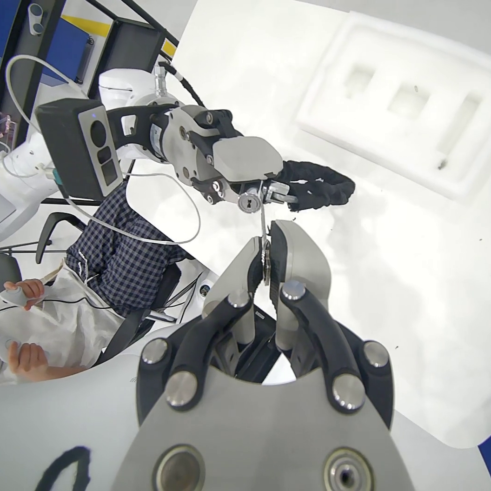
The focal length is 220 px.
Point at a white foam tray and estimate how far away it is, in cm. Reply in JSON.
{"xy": [421, 104], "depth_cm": 34.3}
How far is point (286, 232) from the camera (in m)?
0.11
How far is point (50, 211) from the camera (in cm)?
182.8
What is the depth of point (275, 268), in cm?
10.9
